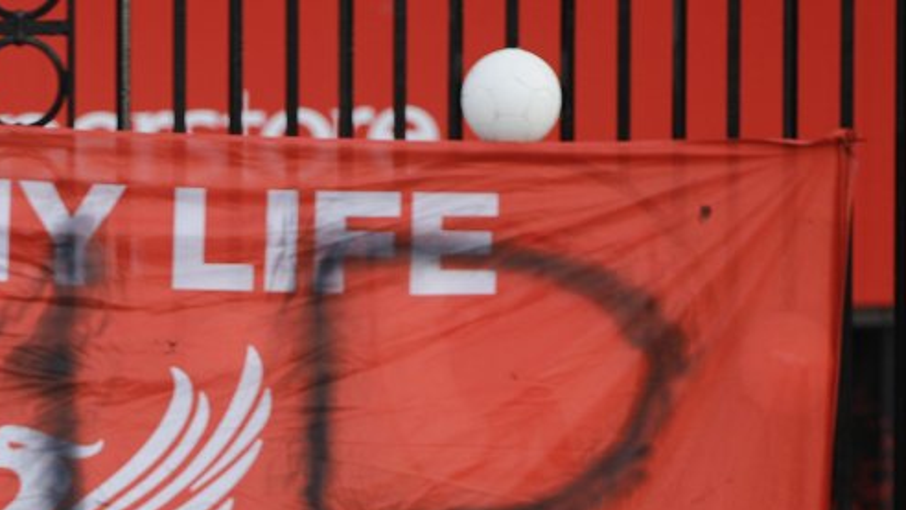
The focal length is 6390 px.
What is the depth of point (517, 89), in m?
13.891
